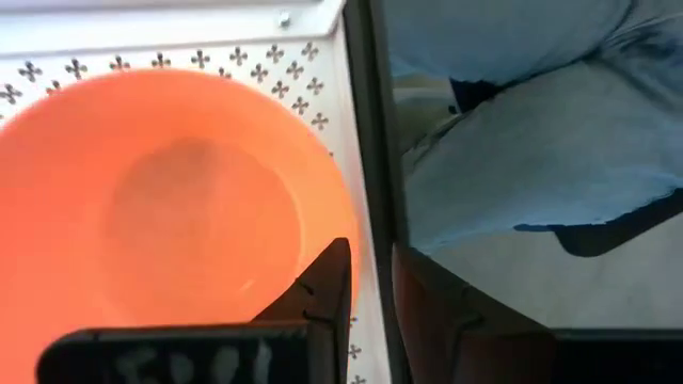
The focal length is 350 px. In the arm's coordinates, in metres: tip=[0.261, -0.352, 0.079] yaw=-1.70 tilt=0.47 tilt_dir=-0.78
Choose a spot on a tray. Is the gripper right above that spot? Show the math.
Tray: at (160, 213)
Where the gripper would land: (333, 240)
Offset right in the picture ≈ -0.072 m
Offset up in the picture ≈ 0.013 m
Picture right, in the arm's axes = (cos(yaw), sin(yaw)) = (cos(-1.70), sin(-1.70)) = (-0.129, -0.992)
Picture up, in the arm's axes = (-sin(yaw), cos(yaw)) = (0.992, -0.129)
Move = offset right × picture right + offset up × picture up = -0.072 × (-0.129, -0.992) + 0.013 × (0.992, -0.129) = (0.022, 0.070) m
Target = tip + move = (0.261, -0.352) + (0.022, 0.070) = (0.283, -0.282) m
Distance to move = √(0.022² + 0.070²) = 0.073 m
Lined up (within 0.02 m)? 0.073 ≥ 0.02, so no
